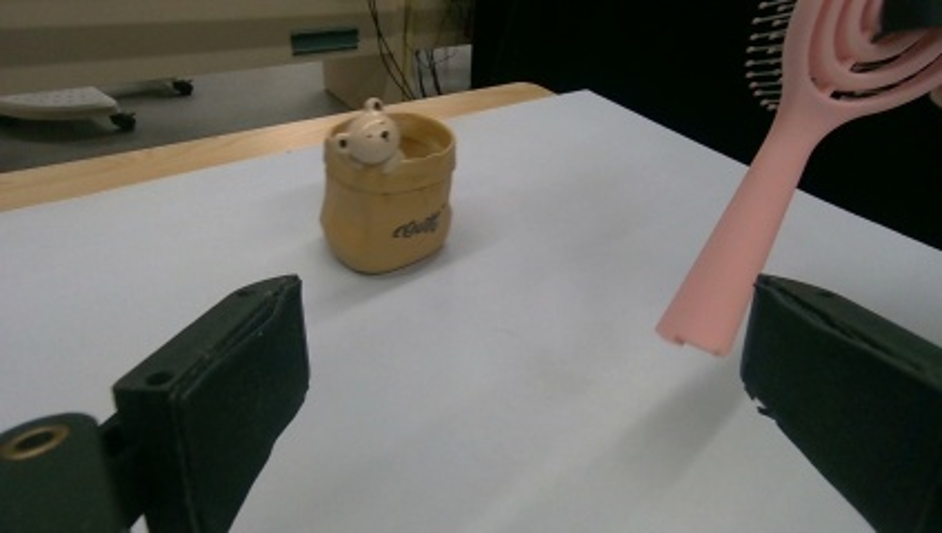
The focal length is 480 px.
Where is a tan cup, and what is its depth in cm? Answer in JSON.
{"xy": [383, 209], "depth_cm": 27.4}
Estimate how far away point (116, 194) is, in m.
0.34
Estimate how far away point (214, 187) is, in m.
0.36
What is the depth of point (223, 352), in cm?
6.4
